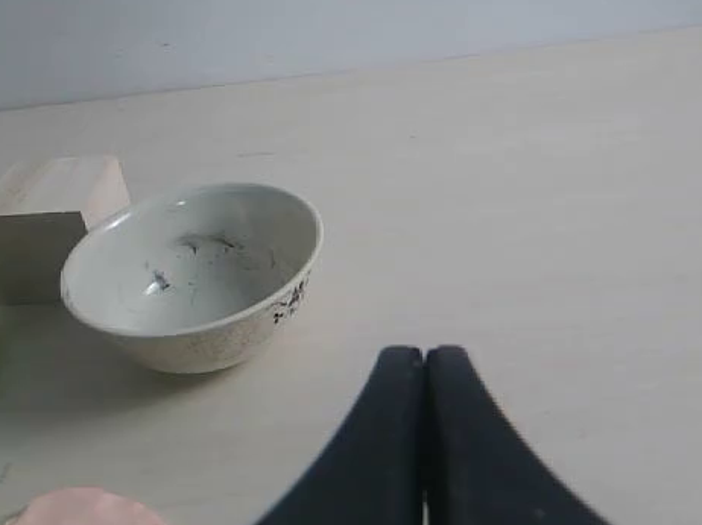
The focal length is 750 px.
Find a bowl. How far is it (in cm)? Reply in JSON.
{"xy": [192, 276], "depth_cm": 42.2}
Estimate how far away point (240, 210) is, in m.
0.425
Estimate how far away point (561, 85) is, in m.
0.629
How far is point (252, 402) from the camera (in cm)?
35.5
